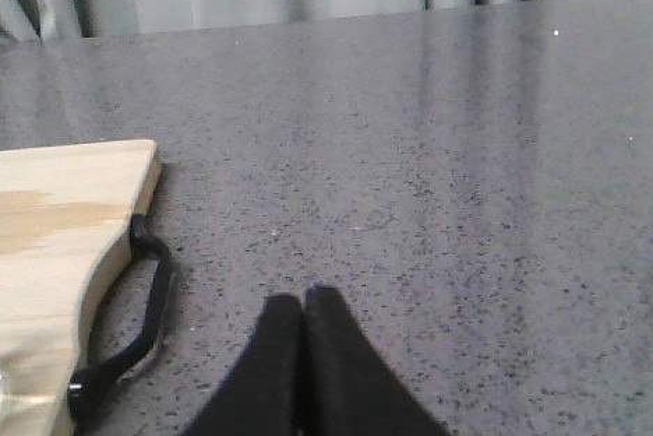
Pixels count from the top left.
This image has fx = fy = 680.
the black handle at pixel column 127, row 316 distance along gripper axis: 131 mm
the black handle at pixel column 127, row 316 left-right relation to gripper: left
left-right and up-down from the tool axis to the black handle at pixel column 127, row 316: left: 69 mm and down: 82 mm
